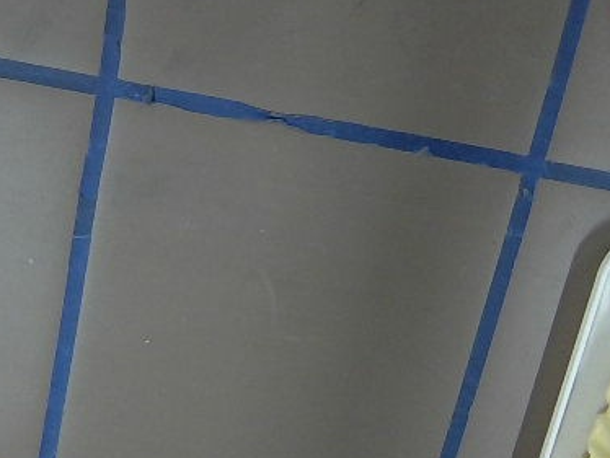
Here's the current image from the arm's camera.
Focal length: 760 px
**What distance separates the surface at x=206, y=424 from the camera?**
450 mm

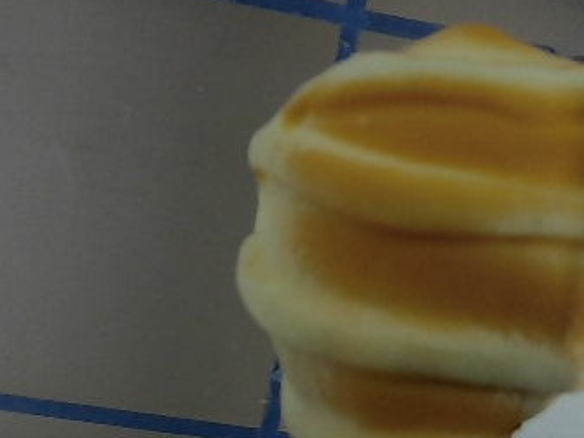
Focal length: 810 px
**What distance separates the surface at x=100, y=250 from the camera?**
434 mm

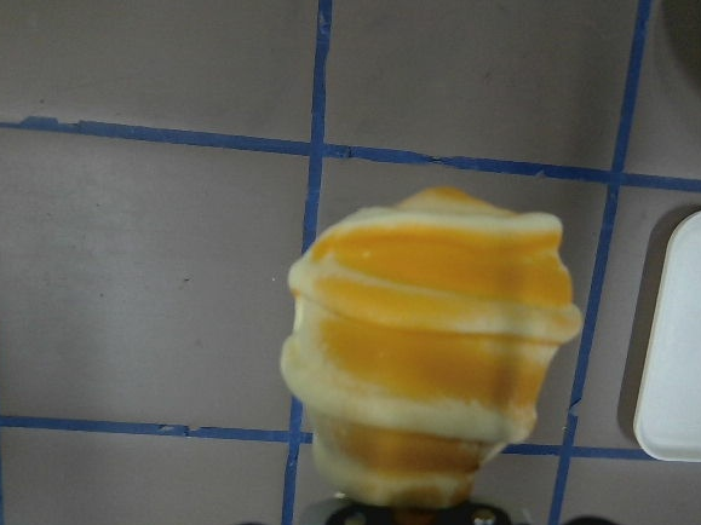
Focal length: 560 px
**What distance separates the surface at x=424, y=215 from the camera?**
113 mm

